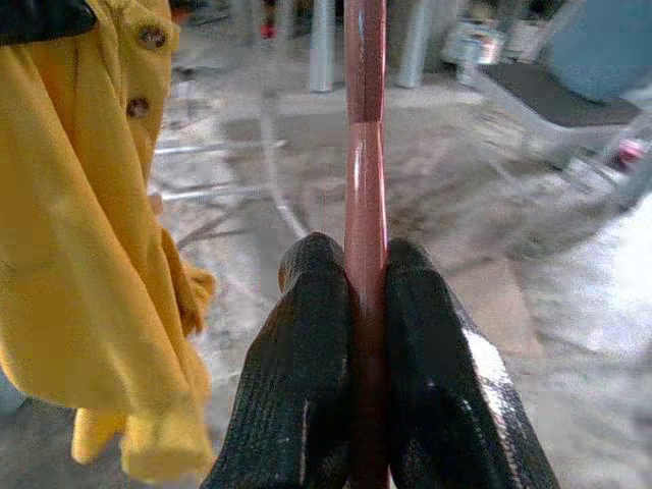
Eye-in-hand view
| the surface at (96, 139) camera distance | 8.0 inches |
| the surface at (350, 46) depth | 3.5 inches |
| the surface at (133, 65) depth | 8.0 inches |
